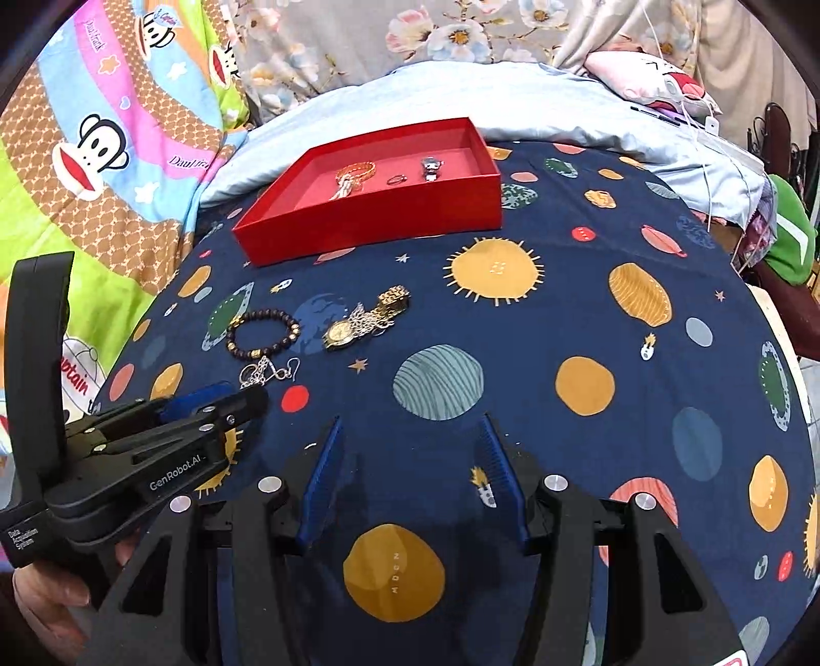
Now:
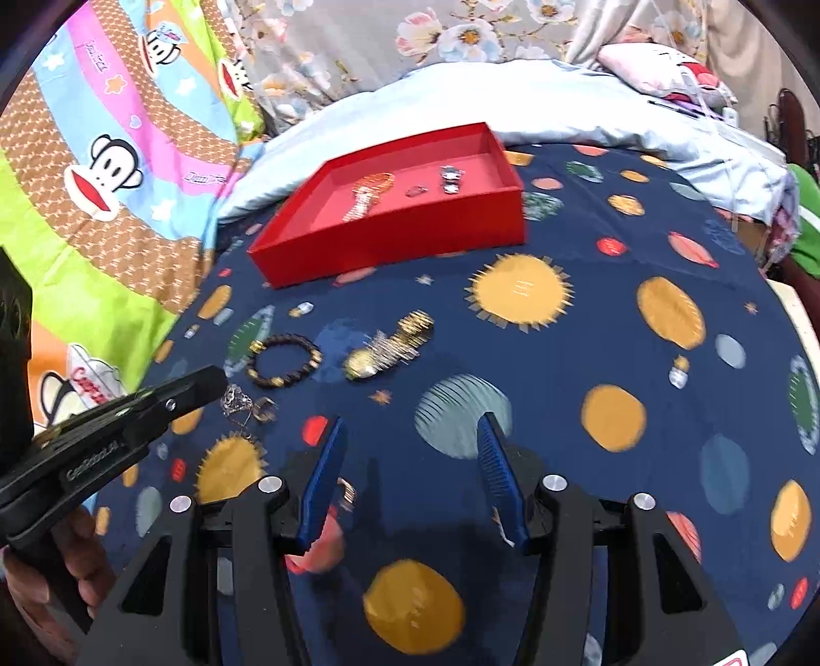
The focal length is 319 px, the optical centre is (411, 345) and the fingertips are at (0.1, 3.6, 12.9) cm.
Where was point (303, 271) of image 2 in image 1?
[284, 250]
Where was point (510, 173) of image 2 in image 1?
[490, 164]
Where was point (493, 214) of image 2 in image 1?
[472, 201]
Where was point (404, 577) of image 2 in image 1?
[384, 542]
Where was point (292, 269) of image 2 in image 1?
[274, 248]
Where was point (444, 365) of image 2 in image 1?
[421, 334]
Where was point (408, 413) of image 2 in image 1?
[386, 381]
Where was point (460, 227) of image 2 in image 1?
[440, 212]
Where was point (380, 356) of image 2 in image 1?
[359, 327]
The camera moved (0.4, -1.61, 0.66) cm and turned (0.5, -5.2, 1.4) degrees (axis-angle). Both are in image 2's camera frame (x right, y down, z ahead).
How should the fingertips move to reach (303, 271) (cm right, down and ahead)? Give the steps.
In image 1: (284, 250)
Lens distortion: too large to triangulate
Depth: about 27.2 cm
Right of the camera: about -9.9 cm
Down from the camera: about -6.7 cm
From the fingertips = (right, down, depth) - fingertips = (-9.9, -6.7, 27.2) - (0.1, 3.6, 12.9) = (-10.0, -10.3, 14.3) cm
Between the fingers? no
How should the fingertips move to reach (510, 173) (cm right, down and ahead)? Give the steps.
In image 1: (490, 164)
Lens distortion: too large to triangulate
Depth: about 22.7 cm
Right of the camera: about 8.2 cm
Down from the camera: about -14.2 cm
From the fingertips = (right, down, depth) - fingertips = (8.2, -14.2, 22.7) - (0.1, 3.6, 12.9) = (8.1, -17.8, 9.8) cm
Between the fingers? no
